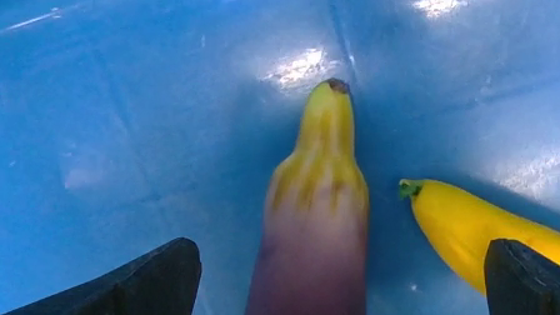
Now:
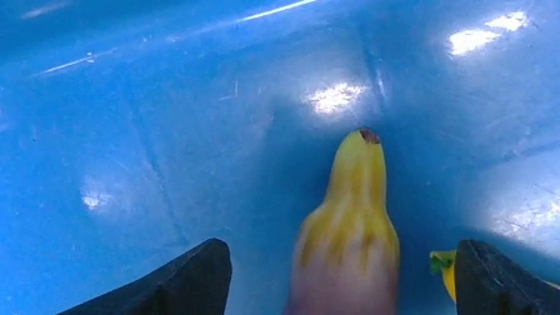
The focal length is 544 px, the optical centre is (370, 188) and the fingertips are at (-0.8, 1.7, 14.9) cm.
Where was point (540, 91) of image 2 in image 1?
[500, 41]
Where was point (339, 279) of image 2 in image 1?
[309, 224]
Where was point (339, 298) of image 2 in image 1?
[310, 243]
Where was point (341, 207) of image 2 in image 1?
[311, 155]
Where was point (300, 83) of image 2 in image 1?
[267, 36]
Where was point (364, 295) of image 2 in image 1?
[335, 240]
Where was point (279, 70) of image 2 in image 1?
[246, 24]
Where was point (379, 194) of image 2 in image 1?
[347, 141]
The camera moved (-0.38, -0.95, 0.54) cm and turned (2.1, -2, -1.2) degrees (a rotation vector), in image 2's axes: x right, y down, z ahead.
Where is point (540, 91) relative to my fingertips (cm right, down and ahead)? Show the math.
Same point in image 1: (500, 41)
Lens distortion: small
With the camera's turn undone = (500, 41) rotated by (-2.1, 2, 1.2) degrees = (522, 64)
Shift in y = 64 − 91 = -27 px
Pixels from centre = 64 − 188 = -124 px
Depth = (focal length × move down − pixels from centre × move ahead) / shift = (544 × (-0.95) − (-124) × 0.54) / (-27) = (-516.8 − (-66.96)) / (-27) = -449.84 / (-27) = 16.7 cm
Right of the camera = (x − centre x) × depth / focal length = (540 − 370) × 16.7 / 544 = 5.2 cm
Down from the camera = (y − centre y) × depth / focal length = (91 − 188) × 16.7 / 544 = -3.0 cm
From the fingertips = (right, down, depth) − fingertips = (5.2, -3.0, 16.7) − (-0.8, 1.7, 14.9) = (6.0, -4.7, 1.8) cm
Is that point where the fingertips would close? no
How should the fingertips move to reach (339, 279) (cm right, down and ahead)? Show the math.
Same point in image 1: (309, 224)
Lens distortion: small
With the camera's turn undone = (309, 224) rotated by (-2.1, 2, 1.2) degrees = (327, 243)
Shift in y = 243 − 279 = -36 px
Pixels from centre = 243 − 188 = 55 px
Depth = (focal length × move down − pixels from centre × move ahead) / shift = (544 × (-0.95) − 55 × 0.54) / (-36) = (-516.8 − 29.7) / (-36) = -546.5 / (-36) = 15.2 cm
Right of the camera = (x − centre x) × depth / focal length = (339 − 370) × 15.2 / 544 = -0.9 cm
Down from the camera = (y − centre y) × depth / focal length = (279 − 188) × 15.2 / 544 = 2.5 cm
From the fingertips = (right, down, depth) − fingertips = (-0.9, 2.5, 15.2) − (-0.8, 1.7, 14.9) = (-0.1, 0.8, 0.3) cm
Is that point where the fingertips would close? yes
